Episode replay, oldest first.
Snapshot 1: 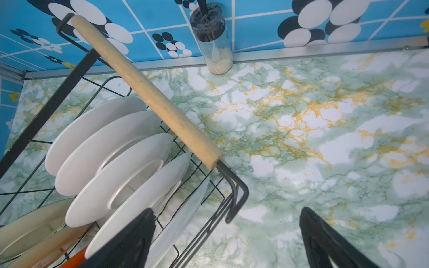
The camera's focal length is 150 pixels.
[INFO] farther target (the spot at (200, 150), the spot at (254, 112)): spot at (254, 112)
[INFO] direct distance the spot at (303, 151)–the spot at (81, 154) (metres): 0.346
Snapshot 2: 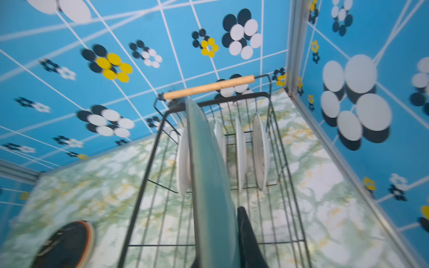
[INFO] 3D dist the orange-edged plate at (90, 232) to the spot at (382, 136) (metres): 0.774
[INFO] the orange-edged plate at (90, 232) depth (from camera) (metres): 0.438
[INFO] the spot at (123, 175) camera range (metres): 0.530
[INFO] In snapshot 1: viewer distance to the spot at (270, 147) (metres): 0.305
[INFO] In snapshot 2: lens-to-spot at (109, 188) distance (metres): 0.510
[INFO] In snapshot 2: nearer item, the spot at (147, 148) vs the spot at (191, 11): spot at (191, 11)
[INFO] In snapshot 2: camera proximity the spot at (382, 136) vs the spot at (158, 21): spot at (382, 136)
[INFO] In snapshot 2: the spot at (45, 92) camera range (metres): 0.439
